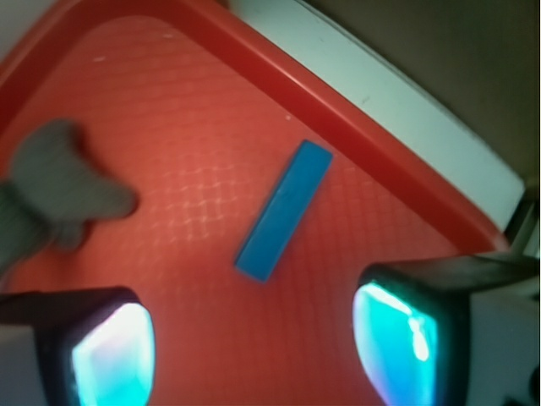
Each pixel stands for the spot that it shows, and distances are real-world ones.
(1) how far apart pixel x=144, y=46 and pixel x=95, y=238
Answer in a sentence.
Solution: The distance of pixel x=144, y=46 from pixel x=95, y=238 is about 104 mm.
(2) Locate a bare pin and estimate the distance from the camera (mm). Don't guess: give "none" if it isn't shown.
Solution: none
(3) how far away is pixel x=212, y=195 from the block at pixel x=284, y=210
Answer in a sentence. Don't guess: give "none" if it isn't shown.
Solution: From the block at pixel x=284, y=210 to pixel x=212, y=195 it is 37 mm.
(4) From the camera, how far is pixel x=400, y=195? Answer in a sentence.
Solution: Along the camera's viewing axis, pixel x=400, y=195 is 148 mm out.
